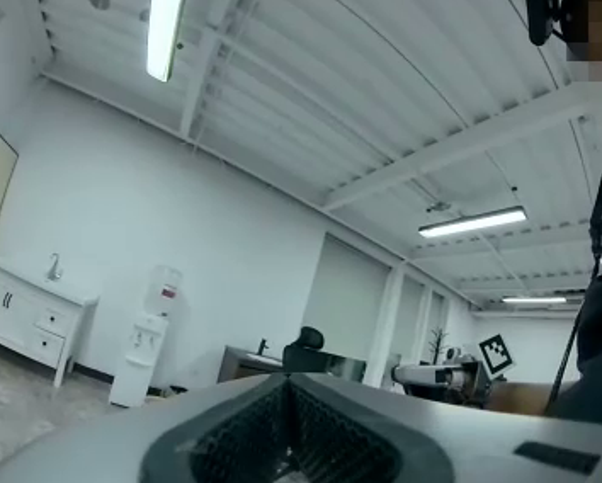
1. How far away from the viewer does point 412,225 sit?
3.55 m
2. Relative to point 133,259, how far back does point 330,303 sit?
1.31 m
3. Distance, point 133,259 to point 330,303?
2.63 m
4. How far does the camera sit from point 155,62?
1.51 m
